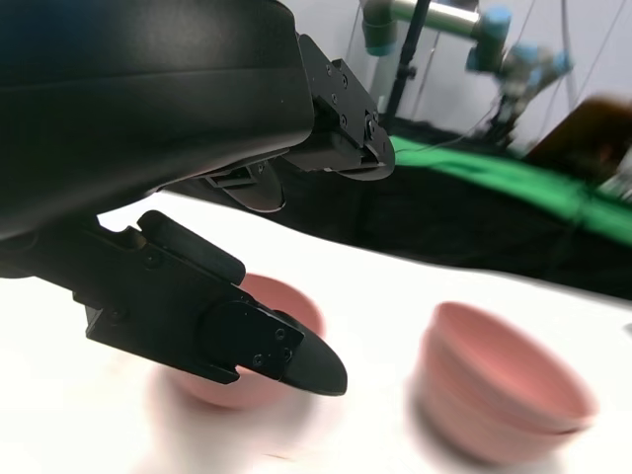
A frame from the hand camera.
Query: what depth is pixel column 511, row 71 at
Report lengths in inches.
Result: 54.5 in.
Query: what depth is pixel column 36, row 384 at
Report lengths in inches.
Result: 9.8 in.
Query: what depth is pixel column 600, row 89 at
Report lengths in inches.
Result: 78.2 in.
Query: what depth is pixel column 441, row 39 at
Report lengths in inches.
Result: 91.8 in.
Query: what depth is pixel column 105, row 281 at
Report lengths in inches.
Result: 3.1 in.
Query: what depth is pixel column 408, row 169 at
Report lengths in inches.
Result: 36.1 in.
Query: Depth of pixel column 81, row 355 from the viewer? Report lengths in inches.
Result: 10.9 in.
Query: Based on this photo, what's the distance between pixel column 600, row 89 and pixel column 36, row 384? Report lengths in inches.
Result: 99.3 in.
